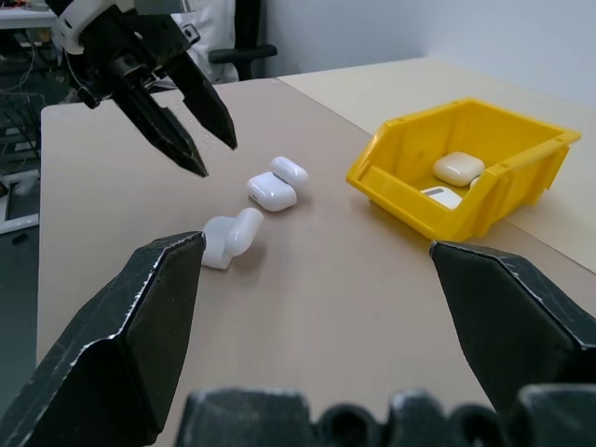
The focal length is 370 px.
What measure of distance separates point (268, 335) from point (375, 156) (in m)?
0.188

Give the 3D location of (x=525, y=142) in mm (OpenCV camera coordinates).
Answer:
(223, -77, 349)

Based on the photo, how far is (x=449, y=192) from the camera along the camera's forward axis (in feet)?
1.085

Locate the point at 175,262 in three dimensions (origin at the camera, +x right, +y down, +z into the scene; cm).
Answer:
(-2.5, 0.8, 7.7)

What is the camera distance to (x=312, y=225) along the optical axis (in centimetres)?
32.5

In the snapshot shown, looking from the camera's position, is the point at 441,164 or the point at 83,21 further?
the point at 441,164

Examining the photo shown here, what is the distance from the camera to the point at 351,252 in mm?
298

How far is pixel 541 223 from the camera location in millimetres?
330

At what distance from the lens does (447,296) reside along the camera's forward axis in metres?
0.095

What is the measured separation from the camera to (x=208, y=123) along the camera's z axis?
0.298 meters

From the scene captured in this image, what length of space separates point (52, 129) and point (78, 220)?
0.233 meters

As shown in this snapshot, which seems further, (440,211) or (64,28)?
(440,211)

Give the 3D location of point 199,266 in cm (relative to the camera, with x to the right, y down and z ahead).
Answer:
(-2.5, 1.2, 9.8)

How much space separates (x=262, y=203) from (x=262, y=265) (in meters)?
0.073

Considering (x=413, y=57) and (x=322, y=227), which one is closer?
(x=322, y=227)

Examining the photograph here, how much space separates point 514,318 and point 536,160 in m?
0.280

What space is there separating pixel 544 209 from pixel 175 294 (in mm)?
380

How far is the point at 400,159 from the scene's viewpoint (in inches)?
14.04

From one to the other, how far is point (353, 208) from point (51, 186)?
30.3 centimetres

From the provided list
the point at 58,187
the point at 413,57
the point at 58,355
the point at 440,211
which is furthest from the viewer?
the point at 413,57

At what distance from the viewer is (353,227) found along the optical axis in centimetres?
32.3

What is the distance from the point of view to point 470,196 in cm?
26.5

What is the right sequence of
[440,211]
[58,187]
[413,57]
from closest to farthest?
1. [440,211]
2. [58,187]
3. [413,57]
